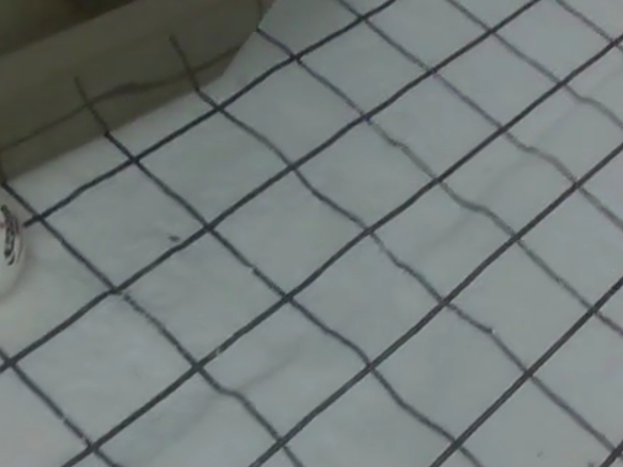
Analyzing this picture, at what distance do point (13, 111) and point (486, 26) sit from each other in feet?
0.88

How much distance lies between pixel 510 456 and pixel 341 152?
140 mm

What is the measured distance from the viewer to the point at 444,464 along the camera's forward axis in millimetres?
435

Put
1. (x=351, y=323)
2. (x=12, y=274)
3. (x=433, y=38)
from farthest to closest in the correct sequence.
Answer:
(x=433, y=38) → (x=351, y=323) → (x=12, y=274)

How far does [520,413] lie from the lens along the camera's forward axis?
1.503ft

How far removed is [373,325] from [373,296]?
0.53 inches

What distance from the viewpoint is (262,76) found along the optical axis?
1.753ft

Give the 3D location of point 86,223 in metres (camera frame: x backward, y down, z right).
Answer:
(-0.457, -0.004, -0.079)

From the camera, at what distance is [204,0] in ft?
1.35

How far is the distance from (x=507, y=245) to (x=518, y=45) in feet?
0.41

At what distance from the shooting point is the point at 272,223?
48.3cm

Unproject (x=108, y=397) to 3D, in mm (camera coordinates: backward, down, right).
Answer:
(-412, 52, -64)

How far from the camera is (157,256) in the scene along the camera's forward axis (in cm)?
45.6

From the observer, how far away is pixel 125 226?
1.512 feet

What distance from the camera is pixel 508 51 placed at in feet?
1.94

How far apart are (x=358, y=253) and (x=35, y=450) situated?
14.8 centimetres

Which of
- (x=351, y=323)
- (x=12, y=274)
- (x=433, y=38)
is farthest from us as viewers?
(x=433, y=38)

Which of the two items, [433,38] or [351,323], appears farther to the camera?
[433,38]

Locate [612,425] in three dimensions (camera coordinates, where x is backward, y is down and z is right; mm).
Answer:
(-468, 67, 104)

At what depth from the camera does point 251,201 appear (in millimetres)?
486
